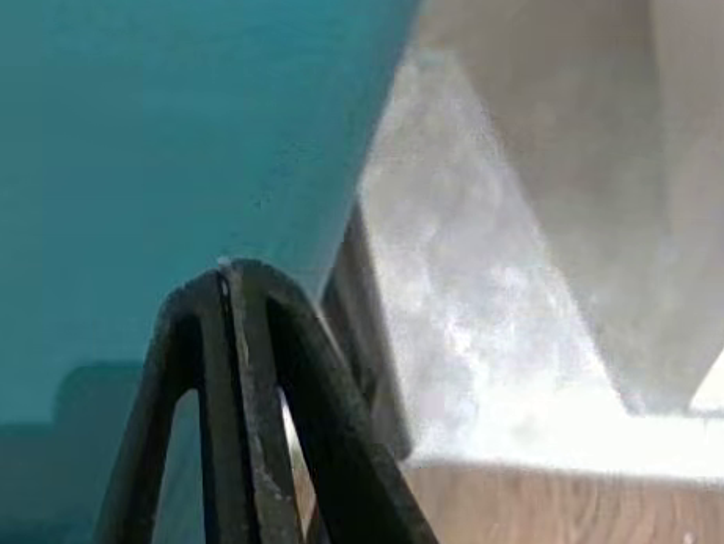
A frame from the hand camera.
camera-to-spot at pixel (x=435, y=121) distance:
99 cm
camera-to-spot at pixel (x=682, y=148) distance:
82 cm
camera-to-spot at pixel (x=101, y=148) distance:
23 cm
camera-to-spot at pixel (x=426, y=332) distance:
87 cm
camera-to-spot at pixel (x=498, y=176) distance:
95 cm
